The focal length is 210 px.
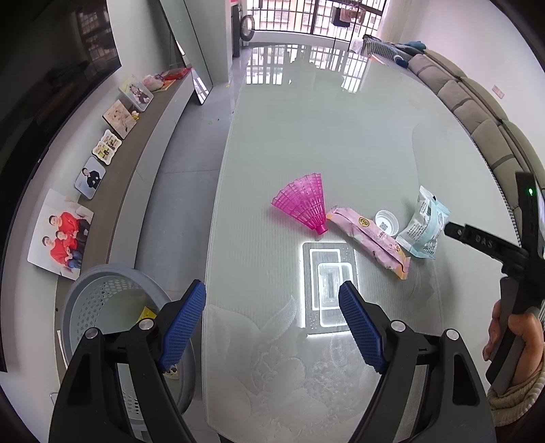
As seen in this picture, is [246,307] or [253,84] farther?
[253,84]

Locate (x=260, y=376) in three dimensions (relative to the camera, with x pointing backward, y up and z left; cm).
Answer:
(-18.2, -15.7, 1.2)

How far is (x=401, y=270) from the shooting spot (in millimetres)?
224

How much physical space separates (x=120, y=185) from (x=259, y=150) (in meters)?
0.714

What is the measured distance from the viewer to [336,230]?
26.0 centimetres

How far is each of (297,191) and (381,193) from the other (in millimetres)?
154

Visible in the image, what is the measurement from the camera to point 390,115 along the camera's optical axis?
408 mm

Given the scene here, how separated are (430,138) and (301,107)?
0.352 metres

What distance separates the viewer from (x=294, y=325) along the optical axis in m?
0.209

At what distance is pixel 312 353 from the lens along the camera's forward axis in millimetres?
195

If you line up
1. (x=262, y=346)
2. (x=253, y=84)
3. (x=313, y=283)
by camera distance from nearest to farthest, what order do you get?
(x=262, y=346) < (x=313, y=283) < (x=253, y=84)

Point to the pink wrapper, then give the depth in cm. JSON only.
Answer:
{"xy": [369, 236], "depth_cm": 23.9}

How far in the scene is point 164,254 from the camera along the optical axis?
38.13 inches

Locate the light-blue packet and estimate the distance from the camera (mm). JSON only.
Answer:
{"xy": [424, 226], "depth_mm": 226}

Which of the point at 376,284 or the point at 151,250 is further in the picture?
the point at 151,250

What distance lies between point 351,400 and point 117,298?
41.9 cm

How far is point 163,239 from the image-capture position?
3.289 ft

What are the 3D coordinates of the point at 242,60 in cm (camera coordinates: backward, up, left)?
(-206.6, 221.9, 38.6)

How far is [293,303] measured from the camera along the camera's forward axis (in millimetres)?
219
